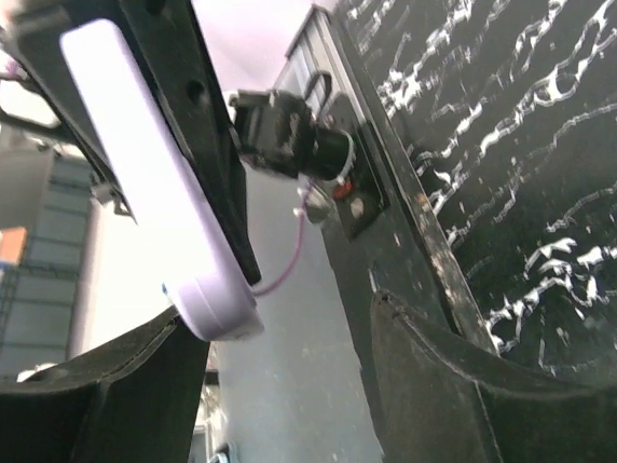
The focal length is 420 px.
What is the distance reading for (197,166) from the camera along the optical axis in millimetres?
162

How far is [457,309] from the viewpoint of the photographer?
348mm

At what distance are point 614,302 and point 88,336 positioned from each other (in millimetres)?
2313

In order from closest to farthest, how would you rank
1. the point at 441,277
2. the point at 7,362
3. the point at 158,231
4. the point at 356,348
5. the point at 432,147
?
the point at 158,231
the point at 441,277
the point at 432,147
the point at 356,348
the point at 7,362

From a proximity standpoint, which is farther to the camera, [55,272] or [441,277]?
[55,272]

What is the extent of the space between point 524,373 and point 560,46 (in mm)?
315

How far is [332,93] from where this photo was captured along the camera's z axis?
0.576 m

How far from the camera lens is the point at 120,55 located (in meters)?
0.114

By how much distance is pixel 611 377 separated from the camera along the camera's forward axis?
0.797ft

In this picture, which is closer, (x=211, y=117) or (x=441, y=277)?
(x=211, y=117)

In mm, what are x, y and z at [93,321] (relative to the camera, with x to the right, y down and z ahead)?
(-1128, 469, 2159)

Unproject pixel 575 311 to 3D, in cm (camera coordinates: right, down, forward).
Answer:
(16.7, 5.0, 26.6)

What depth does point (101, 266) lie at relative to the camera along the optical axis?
92.83 inches

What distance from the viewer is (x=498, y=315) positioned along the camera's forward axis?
31.0 centimetres

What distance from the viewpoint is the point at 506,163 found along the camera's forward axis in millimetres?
329

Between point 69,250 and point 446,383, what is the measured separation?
2.575m

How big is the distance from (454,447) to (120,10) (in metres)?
0.167

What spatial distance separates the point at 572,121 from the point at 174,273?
297 mm

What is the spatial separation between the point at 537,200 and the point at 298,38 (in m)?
0.533

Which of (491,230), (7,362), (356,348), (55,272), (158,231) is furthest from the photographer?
(55,272)

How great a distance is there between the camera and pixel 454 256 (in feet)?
1.163

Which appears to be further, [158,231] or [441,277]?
[441,277]

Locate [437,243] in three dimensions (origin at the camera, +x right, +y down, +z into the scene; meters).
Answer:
(0.114, 0.011, 0.377)
